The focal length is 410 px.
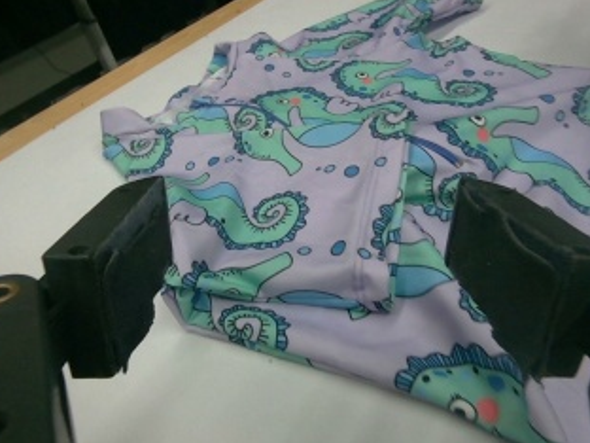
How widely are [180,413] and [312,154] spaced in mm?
152

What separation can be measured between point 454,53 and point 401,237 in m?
0.20

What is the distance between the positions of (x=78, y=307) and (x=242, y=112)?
0.24 meters

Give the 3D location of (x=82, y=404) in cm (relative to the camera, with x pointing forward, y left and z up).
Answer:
(17.2, 9.1, -7.8)

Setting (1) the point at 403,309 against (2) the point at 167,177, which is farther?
(2) the point at 167,177

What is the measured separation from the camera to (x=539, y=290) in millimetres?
79

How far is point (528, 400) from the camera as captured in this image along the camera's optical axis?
4.94 inches

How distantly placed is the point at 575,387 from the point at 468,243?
96 mm

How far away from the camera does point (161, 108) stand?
1.153 ft

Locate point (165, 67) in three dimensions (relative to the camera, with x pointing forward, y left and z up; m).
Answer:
(0.414, 0.133, 0.158)

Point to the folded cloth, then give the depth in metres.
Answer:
(335,135), 0.241 metres

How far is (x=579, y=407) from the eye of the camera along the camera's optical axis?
0.15m

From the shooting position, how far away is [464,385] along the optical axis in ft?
0.49

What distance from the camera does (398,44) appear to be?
341mm

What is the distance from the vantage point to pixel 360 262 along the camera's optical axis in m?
0.18

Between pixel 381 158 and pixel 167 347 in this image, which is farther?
pixel 381 158

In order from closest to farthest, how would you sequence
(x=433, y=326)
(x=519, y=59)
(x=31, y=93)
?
(x=433, y=326), (x=519, y=59), (x=31, y=93)

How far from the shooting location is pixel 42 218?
0.875 feet
